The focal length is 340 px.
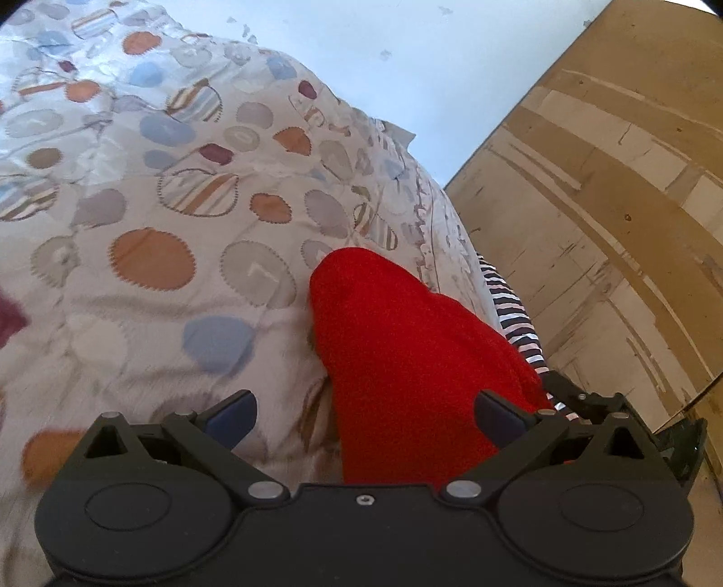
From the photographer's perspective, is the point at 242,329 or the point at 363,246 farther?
the point at 363,246

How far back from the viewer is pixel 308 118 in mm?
454

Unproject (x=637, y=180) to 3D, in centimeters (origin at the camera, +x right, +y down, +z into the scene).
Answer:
(79.4, -38.4, 69.0)

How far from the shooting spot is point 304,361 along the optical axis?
0.740 ft

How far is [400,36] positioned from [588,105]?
2.510 feet

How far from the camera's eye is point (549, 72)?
107.5 cm

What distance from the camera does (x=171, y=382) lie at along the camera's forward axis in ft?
0.511

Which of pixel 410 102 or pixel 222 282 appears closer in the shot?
pixel 222 282

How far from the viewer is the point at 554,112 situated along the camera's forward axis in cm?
101.9

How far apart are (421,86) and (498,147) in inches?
16.42

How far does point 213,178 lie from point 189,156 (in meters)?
0.044

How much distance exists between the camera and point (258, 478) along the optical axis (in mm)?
64

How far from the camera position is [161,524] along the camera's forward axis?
43mm

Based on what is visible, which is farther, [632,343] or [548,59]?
[548,59]

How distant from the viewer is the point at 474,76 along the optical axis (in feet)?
3.680

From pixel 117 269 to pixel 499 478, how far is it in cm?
22.6

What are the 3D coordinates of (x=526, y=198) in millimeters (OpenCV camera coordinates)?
(572, -403, 1057)

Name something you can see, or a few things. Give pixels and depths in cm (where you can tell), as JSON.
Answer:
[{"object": "spotted quilt", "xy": [158, 225], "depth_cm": 21.5}, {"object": "red knit garment", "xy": [406, 352]}, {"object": "wooden panel", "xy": [610, 203], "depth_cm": 76.6}]
